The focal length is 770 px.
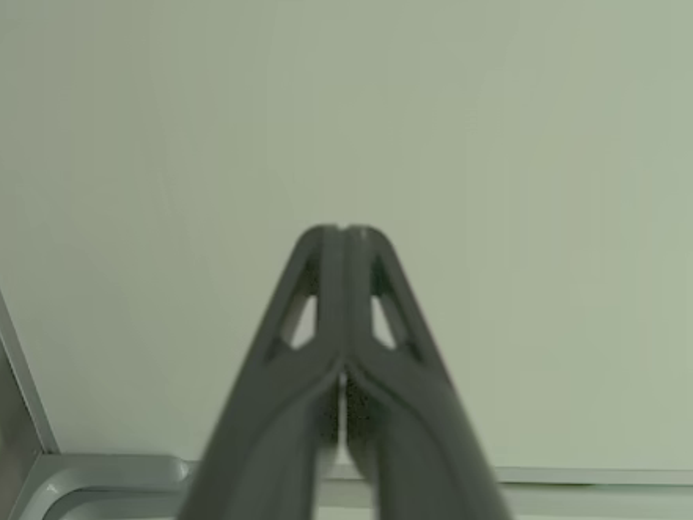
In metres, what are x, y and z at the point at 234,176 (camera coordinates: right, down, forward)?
(-0.101, -0.077, 0.690)

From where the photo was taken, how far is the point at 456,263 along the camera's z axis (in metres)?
0.726

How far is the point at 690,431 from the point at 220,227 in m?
0.533

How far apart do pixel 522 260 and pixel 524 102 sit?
0.520 feet

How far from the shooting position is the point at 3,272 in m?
0.766

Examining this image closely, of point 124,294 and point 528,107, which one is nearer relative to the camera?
point 528,107

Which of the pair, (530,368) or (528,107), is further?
(530,368)

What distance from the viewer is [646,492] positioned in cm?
88.0

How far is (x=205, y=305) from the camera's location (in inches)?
30.50

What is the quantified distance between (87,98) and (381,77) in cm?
25.8

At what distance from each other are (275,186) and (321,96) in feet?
0.325

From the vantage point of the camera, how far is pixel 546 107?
24.71 inches

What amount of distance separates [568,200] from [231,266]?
321 millimetres

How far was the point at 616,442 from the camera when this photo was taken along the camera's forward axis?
0.841m

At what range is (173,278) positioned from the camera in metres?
0.758

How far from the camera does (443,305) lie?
75.3cm

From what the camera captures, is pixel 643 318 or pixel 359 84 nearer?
pixel 359 84

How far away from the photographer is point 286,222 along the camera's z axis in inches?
28.02

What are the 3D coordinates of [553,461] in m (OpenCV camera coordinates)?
(0.230, 0.222, 0.869)

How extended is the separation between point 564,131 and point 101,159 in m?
0.411

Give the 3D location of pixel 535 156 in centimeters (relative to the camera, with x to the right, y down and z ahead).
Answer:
(16.2, -9.0, 65.4)
